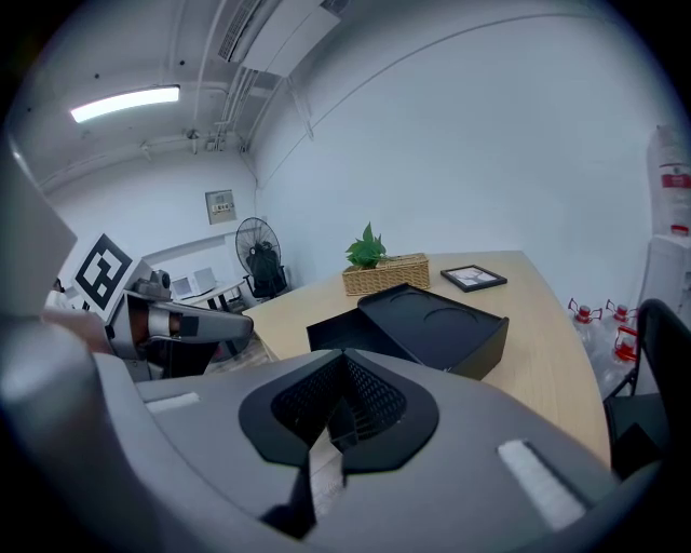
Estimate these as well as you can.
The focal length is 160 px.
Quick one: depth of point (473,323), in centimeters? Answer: Roughly 19.3 cm from the viewpoint.
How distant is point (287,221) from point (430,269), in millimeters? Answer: 1961 mm or so.
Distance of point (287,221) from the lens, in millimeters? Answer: That's 2108 mm.
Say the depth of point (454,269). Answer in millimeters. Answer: Its depth is about 590 mm.
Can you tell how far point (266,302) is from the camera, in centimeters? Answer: About 72.5 cm from the camera.
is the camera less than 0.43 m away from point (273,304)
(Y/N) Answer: N
